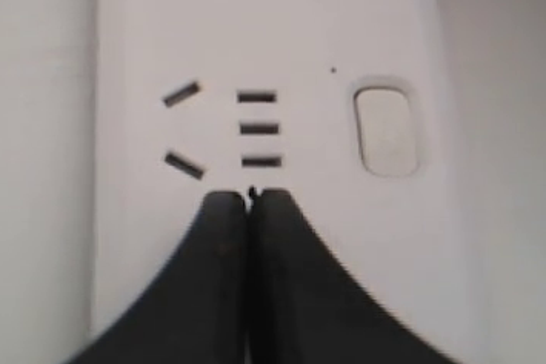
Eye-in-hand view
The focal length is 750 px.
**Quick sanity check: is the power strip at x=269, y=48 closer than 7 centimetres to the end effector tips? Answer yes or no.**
yes

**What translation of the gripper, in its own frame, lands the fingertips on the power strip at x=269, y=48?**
right by 0.4 centimetres, up by 2.5 centimetres, forward by 4.0 centimetres

